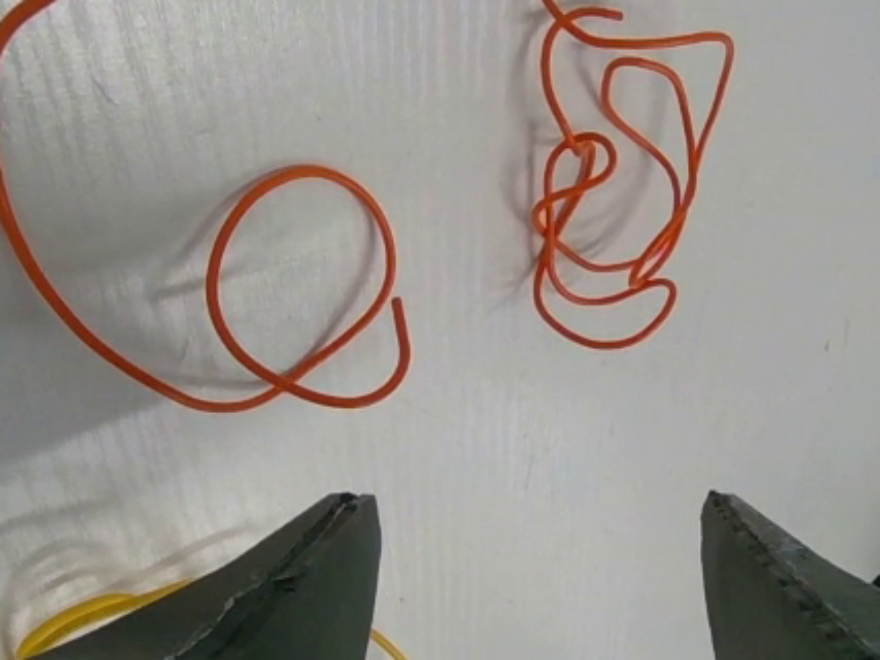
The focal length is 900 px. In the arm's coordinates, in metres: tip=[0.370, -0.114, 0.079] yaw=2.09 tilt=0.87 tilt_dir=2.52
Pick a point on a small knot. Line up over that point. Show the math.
Small knot: at (584, 151)
Spot straight below the gripper: (338, 395)
Gap right in the image ≈ 0.071 m
Gap up in the image ≈ 0.037 m
Image right, in the arm's axes = (cos(yaw), sin(yaw)) = (cos(2.09), sin(2.09)) = (-0.496, 0.868)
Image up, in the arm's axes = (-sin(yaw), cos(yaw)) = (-0.868, -0.496)
Move = gap right * image right + gap up * image up = 0.071 * (-0.496, 0.868) + 0.037 * (-0.868, -0.496) = (-0.067, 0.043) m
Target = tip + move = (0.370, -0.114) + (-0.067, 0.043) = (0.303, -0.071) m
Distance to move = sqrt((-0.067)^2 + 0.043^2) = 0.080 m
Already lined up (within 0.02 m)? 0.080 >= 0.02, so no
